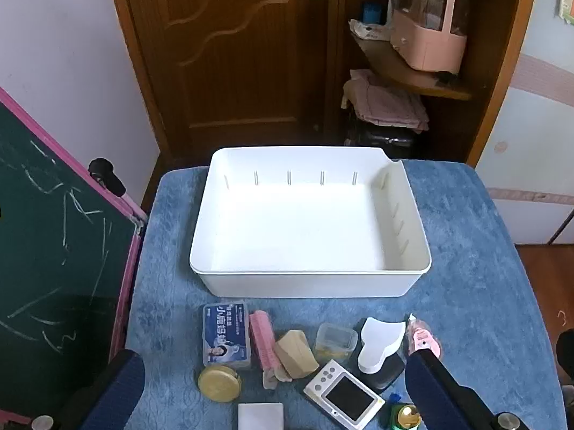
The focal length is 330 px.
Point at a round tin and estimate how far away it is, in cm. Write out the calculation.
Position in the image: (218, 383)
Endpoints: (199, 373), (240, 393)
Span in the image = √((240 − 199)² + (393 − 373)²) = 46 px
True span ≈ 5.3 cm
Distance = focal length × true span ÷ span in the image = 330 × 5.3 ÷ 46 = 38.0 cm
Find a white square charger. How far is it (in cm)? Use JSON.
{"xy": [260, 425], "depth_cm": 33.6}
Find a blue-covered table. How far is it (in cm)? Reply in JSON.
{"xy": [486, 288], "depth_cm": 43.5}
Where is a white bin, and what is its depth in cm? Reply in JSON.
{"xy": [309, 272], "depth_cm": 38.1}
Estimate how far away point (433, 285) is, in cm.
44.6
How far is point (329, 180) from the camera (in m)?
0.553
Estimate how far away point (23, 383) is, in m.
0.360
